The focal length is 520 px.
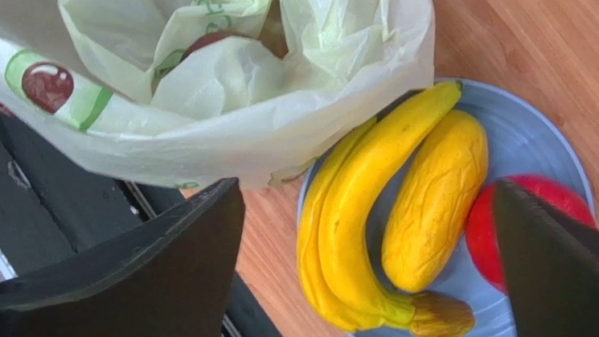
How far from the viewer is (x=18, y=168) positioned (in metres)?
0.457

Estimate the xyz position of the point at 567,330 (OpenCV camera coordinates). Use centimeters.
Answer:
(4.8, 2.9, 8.9)

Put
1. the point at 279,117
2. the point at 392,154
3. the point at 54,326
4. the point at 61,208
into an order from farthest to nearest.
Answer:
the point at 61,208, the point at 392,154, the point at 279,117, the point at 54,326

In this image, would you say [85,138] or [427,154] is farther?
[427,154]

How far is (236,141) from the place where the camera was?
0.791ft

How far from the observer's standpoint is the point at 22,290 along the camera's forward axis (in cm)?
7.9

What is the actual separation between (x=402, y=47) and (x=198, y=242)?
0.529 ft

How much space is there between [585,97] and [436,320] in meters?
0.183

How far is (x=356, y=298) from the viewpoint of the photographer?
1.061 feet

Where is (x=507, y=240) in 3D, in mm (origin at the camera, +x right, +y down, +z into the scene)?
(52, 18, 126)

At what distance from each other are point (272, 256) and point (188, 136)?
191 millimetres

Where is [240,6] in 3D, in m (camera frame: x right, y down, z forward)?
(-0.036, -0.100, 0.318)

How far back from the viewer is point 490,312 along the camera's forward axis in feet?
1.155

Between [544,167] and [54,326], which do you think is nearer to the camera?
[54,326]

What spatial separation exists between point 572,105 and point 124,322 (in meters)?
0.338

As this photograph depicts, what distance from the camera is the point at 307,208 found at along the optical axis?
33.1 centimetres

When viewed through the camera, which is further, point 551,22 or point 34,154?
point 34,154

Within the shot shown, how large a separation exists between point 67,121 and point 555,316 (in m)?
0.213

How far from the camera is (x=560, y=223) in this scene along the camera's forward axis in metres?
0.101

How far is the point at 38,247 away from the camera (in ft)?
1.498

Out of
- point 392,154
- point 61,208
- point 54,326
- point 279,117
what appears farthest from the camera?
point 61,208

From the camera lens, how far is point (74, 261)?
0.096m

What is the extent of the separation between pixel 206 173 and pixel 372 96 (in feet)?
0.309
